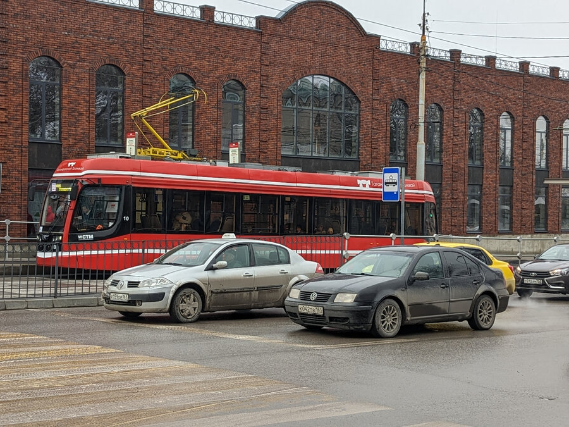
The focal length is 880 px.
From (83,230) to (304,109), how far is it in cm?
1688

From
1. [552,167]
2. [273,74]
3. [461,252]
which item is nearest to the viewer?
[461,252]

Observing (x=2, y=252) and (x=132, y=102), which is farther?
(x=132, y=102)

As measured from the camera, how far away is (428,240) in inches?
1151

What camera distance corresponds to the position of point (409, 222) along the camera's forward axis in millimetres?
31376

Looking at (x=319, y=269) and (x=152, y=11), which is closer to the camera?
(x=319, y=269)

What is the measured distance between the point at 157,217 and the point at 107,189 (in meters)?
1.66

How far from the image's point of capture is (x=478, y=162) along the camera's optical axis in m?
45.8

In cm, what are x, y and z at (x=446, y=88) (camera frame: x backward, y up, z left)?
(-4336, 612, -794)

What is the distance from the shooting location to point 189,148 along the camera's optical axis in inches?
1301

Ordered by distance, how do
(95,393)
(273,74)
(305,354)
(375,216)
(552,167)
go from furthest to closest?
(552,167) > (273,74) > (375,216) > (305,354) > (95,393)

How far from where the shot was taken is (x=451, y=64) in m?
43.4

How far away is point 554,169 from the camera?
5003 centimetres

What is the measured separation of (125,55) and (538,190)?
27040 mm

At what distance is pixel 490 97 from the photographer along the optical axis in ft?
150

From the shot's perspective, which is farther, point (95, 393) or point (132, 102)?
point (132, 102)

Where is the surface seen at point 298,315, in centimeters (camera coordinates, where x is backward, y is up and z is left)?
(-1405, -164, -23)

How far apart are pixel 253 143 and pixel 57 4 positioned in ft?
32.1

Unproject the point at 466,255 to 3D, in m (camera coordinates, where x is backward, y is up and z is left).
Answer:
(-15.39, -0.74, -3.18)

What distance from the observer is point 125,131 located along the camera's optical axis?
31818mm

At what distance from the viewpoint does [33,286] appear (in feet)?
58.0

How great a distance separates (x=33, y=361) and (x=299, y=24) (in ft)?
93.7

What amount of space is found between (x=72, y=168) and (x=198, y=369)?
45.9ft
